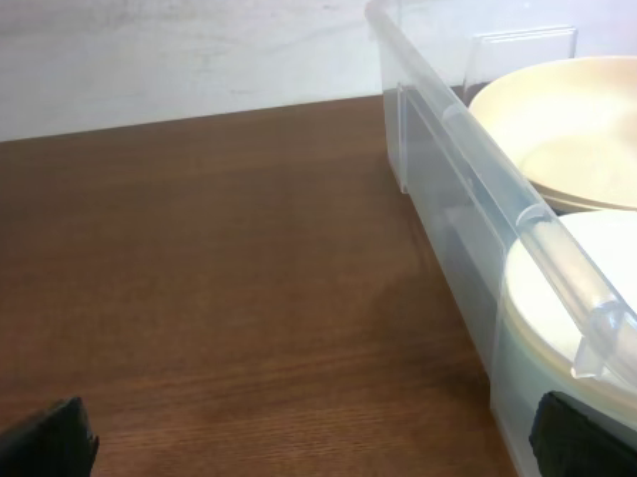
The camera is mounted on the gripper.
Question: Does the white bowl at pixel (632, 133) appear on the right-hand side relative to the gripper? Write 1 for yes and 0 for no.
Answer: 1

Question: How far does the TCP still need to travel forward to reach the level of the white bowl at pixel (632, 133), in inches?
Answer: around 11.7 in

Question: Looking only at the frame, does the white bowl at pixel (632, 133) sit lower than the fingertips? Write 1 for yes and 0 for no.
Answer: 0

